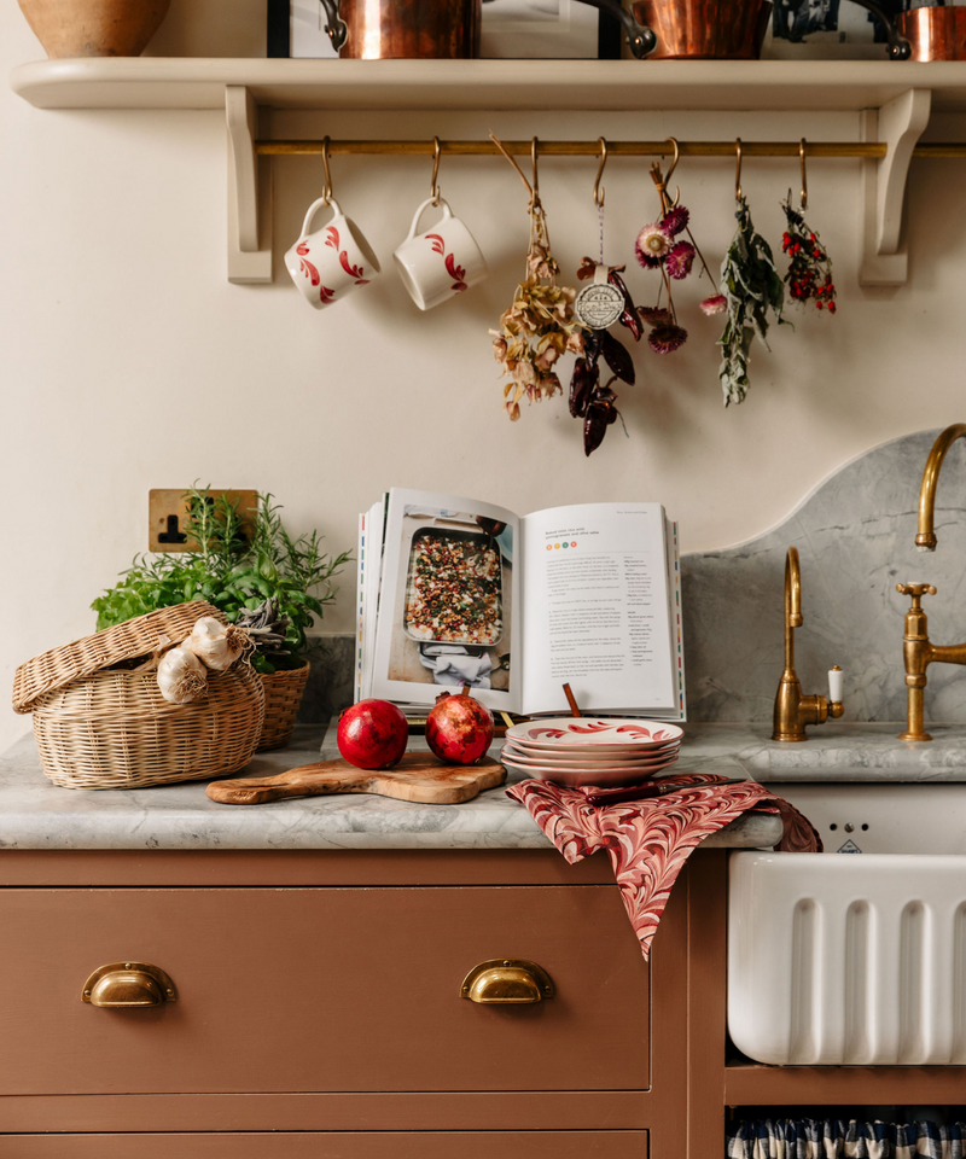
Compared with the open cookbook at [519, 606], is the wicker basket at [135, 712] farther from the camera?
Answer: no
Compared with the basket lid at [105, 651], is the cookbook page at [448, 601] farther from the camera?
Answer: yes
Compared with point [860, 345], is the marbled pink napkin at [653, 833] farther from the camera?
Answer: no
Estimate the camera's range to point [52, 338]. Measure in m. Roughly is fine.
Answer: Point [52, 338] lies at roughly 2.3 meters from the camera.
Point [876, 479] is less than 1 meter from camera, true?
Answer: no
Tell me how far into the scene point [603, 240] sits, measured from the camera. Measure in m. Roughly is fine.
Answer: The range from the camera to point [603, 240] is 2.3 meters.
